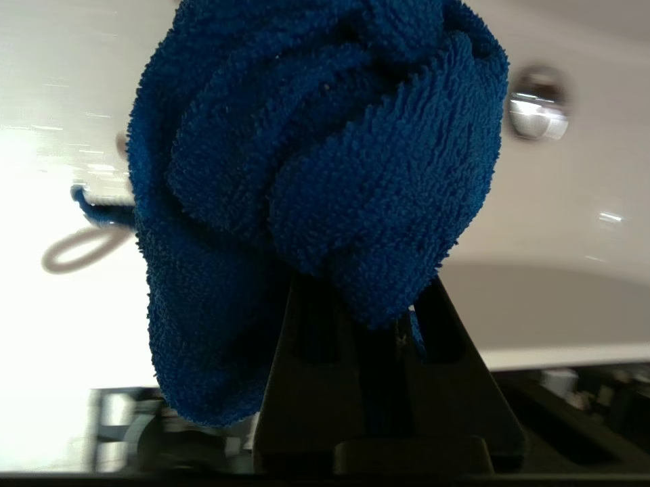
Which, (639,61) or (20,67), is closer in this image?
(20,67)

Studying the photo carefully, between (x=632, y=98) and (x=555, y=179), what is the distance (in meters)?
0.124

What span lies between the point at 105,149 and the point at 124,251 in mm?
60

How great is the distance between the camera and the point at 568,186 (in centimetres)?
48.3

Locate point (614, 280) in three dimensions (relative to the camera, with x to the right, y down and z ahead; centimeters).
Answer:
(32.3, 4.1, 49.1)

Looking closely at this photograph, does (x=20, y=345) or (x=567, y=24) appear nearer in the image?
(x=20, y=345)

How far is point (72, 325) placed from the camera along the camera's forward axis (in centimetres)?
25.9

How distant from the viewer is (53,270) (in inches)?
9.81

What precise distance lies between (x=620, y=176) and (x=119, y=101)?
51.6 centimetres

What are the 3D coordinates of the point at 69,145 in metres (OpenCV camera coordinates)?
(-0.140, -0.054, 0.239)

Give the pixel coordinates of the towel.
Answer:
[318,156]

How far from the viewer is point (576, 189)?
48.7 centimetres

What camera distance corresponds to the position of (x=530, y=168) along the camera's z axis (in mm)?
465

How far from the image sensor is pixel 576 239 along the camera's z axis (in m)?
0.494

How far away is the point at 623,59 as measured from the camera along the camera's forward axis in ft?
1.524

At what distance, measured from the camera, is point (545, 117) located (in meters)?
0.458

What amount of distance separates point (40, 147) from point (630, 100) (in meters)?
0.555
